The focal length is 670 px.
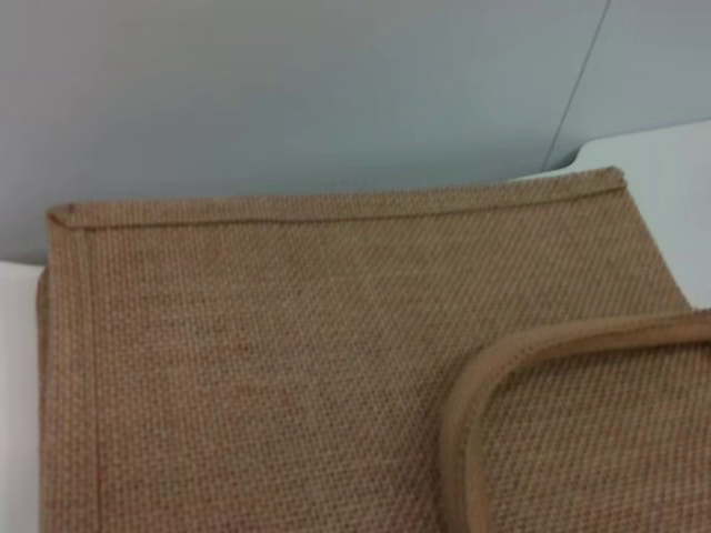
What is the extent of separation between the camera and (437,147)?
0.366m

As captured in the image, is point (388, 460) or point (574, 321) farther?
point (574, 321)

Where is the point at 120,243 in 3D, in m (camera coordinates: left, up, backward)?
(0.081, 0.009, -0.242)

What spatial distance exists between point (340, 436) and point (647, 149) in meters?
0.326

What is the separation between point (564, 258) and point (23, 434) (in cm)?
20.8

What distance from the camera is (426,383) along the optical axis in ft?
0.759

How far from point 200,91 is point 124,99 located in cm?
3.1

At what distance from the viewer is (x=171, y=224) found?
25.0cm

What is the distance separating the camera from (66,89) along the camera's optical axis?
254 millimetres

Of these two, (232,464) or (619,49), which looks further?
(619,49)

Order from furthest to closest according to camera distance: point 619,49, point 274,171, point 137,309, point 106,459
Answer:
point 619,49, point 274,171, point 137,309, point 106,459

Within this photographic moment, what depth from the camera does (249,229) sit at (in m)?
0.257

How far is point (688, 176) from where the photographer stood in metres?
0.427

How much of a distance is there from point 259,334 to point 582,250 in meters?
0.140

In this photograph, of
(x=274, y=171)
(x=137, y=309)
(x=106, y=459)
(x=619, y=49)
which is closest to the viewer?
(x=106, y=459)

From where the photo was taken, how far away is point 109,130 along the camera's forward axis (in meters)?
0.273

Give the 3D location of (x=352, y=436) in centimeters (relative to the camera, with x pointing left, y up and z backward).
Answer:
(-0.1, -5.4, -21.6)

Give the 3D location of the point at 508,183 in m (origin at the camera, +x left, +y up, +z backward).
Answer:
(-0.069, 0.037, -0.294)

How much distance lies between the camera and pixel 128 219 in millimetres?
246

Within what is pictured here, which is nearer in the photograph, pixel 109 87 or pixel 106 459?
pixel 106 459

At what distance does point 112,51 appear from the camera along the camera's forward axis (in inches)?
9.99

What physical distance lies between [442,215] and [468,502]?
12.0 centimetres

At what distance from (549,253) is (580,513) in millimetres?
105
